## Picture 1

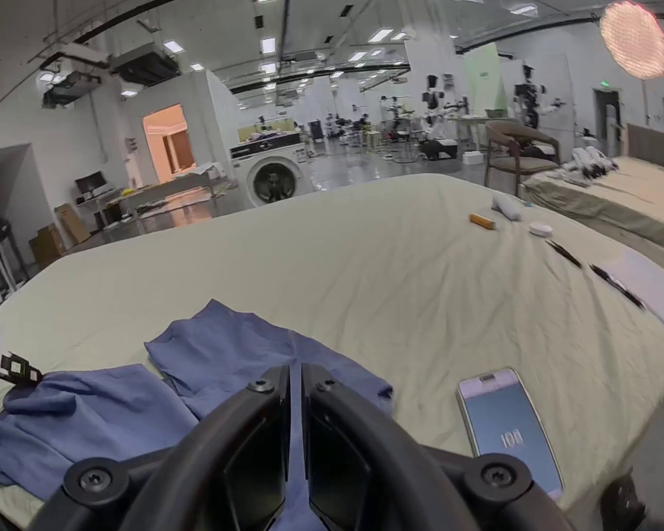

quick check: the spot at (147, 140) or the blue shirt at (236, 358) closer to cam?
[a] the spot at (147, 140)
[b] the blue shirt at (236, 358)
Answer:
[b] the blue shirt at (236, 358)
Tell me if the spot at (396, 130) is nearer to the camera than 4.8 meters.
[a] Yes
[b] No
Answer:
[b] No
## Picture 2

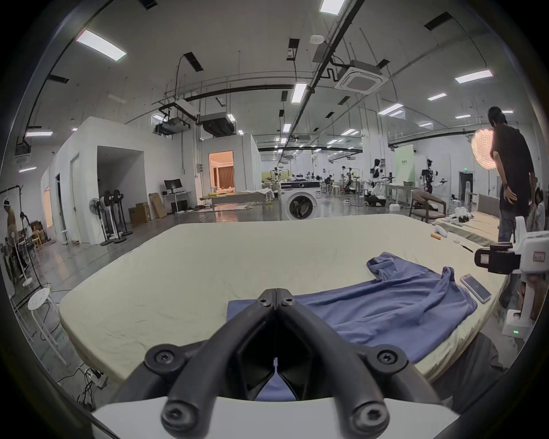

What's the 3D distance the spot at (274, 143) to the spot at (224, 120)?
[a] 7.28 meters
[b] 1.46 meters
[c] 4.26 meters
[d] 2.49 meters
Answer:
[c] 4.26 meters
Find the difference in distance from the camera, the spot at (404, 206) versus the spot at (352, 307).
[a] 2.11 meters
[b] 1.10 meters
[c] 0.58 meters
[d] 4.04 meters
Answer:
[d] 4.04 meters
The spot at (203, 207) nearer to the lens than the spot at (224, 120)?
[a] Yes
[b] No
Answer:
[b] No
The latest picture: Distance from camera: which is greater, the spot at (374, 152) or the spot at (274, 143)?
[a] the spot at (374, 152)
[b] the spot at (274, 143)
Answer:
[b] the spot at (274, 143)
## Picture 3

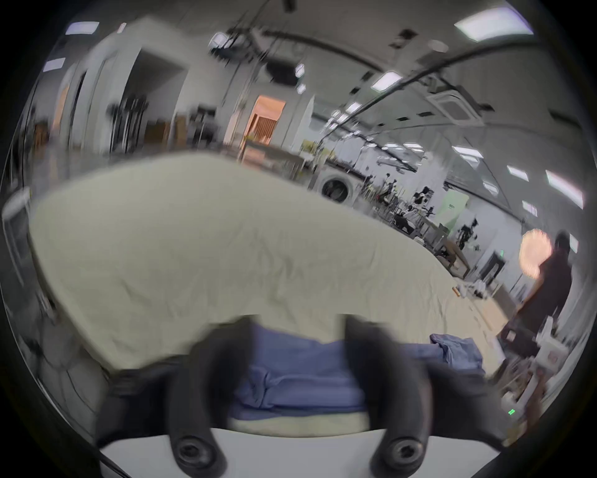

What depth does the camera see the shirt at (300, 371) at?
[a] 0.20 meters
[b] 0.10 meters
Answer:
[a] 0.20 meters
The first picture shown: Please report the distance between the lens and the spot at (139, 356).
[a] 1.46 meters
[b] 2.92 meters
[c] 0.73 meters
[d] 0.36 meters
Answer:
[d] 0.36 meters
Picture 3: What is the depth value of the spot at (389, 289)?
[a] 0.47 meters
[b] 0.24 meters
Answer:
[a] 0.47 meters
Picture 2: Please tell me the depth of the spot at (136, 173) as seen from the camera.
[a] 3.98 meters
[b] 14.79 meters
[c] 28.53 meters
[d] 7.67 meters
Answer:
[a] 3.98 meters
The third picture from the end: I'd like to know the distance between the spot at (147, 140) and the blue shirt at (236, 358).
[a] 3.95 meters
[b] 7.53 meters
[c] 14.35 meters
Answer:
[b] 7.53 meters
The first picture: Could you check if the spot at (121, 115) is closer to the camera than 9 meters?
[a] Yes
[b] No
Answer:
[a] Yes
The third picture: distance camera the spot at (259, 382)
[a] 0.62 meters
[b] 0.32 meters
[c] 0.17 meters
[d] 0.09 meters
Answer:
[c] 0.17 meters
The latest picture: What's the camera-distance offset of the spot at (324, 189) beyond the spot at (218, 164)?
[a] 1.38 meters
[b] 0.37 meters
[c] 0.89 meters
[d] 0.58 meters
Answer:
[a] 1.38 meters
